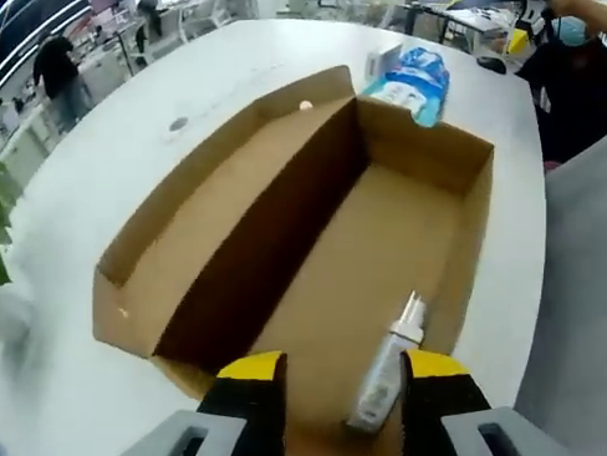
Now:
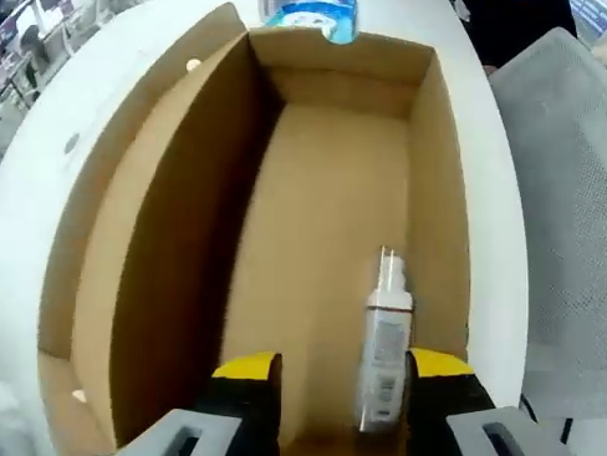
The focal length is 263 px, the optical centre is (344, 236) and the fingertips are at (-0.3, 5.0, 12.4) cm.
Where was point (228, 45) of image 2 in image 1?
[337, 103]
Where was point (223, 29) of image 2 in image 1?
[335, 86]
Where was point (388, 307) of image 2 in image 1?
[403, 335]
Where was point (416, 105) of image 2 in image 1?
[471, 188]
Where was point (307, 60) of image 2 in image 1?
[395, 132]
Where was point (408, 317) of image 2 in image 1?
[416, 347]
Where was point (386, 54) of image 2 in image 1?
[456, 142]
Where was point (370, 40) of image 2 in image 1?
[446, 129]
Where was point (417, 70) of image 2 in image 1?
[478, 160]
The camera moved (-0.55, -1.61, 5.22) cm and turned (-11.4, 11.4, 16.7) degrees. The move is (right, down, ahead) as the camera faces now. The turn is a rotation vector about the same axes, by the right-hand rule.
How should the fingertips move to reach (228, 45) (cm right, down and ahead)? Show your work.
Match in image 1: (337, 103)
Lens distortion: too large to triangulate
Depth ~ 15.0 cm
Right of the camera ~ -9.1 cm
Down from the camera ~ -14.9 cm
From the fingertips = (right, down, depth) - fingertips = (-9.1, -14.9, 15.0) - (-0.3, 5.0, 12.4) = (-8.8, -19.9, 2.6) cm
Between the fingers? no
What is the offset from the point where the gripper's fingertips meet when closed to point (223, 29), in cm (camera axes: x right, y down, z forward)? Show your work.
Match in image 1: (335, 86)
Lens distortion: too large to triangulate
Depth ~ 15.4 cm
Right of the camera ~ -10.4 cm
Down from the camera ~ -17.7 cm
From the fingertips = (right, down, depth) - fingertips = (-10.4, -17.7, 15.4) - (-0.3, 5.0, 12.4) = (-10.1, -22.7, 3.0) cm
Between the fingers? no
